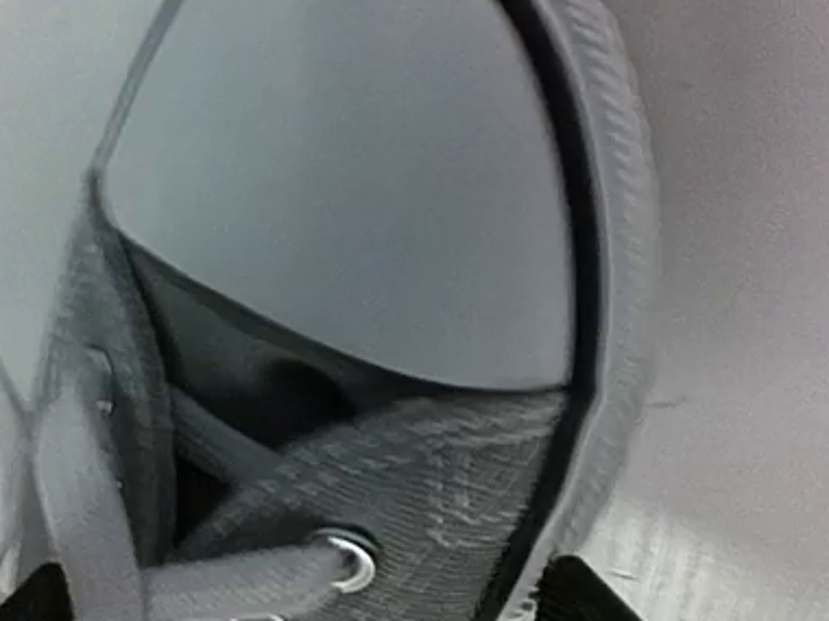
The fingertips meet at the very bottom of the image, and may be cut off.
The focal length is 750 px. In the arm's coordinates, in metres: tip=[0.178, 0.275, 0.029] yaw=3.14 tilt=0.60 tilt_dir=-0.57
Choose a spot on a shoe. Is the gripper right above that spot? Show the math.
Shoe: at (343, 375)
Going straight down, the gripper lands at: (328, 594)
Offset right in the picture ≈ 0.002 m
Offset up in the picture ≈ 0.033 m
Picture right, in the arm's axes = (cos(yaw), sin(yaw)) = (cos(3.14), sin(3.14)) = (-1.000, 0.002)
Picture up, in the arm's axes = (-sin(yaw), cos(yaw)) = (-0.002, -1.000)
Move = offset right × picture right + offset up × picture up = 0.002 × (-1.000, 0.002) + 0.033 × (-0.002, -1.000) = (-0.002, -0.033) m
Goal = tip + move = (0.178, 0.275) + (-0.002, -0.033) = (0.176, 0.242) m
Length of the move = √((-0.002)² + (-0.033)²) = 0.033 m
Lined up (within 0.02 m)? 0.033 ≥ 0.02, so no
